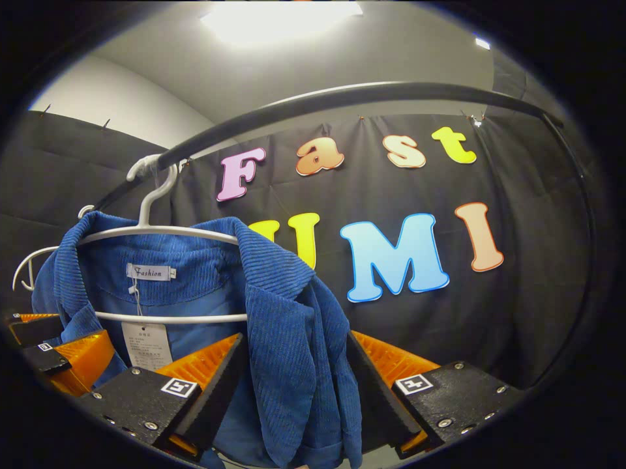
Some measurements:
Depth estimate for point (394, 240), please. 0.676 m.
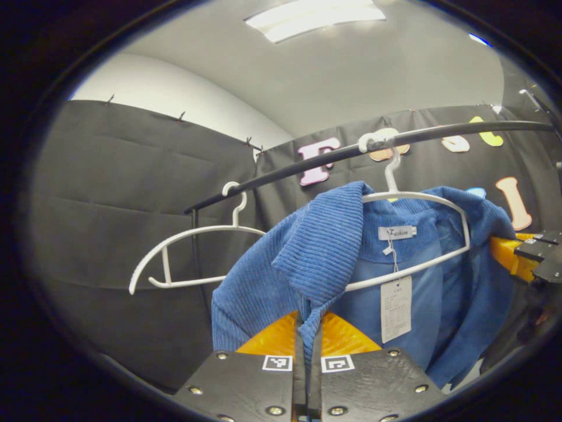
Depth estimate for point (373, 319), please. 0.150 m.
